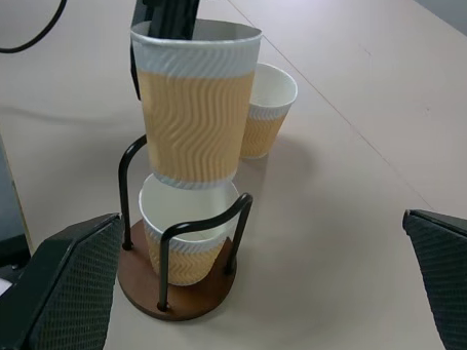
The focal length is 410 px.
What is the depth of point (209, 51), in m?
0.192
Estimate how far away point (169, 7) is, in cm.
22.7
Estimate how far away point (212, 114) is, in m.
0.217
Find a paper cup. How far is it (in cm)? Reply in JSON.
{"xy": [197, 81], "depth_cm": 20.2}
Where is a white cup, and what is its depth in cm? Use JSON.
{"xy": [197, 261], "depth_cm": 29.3}
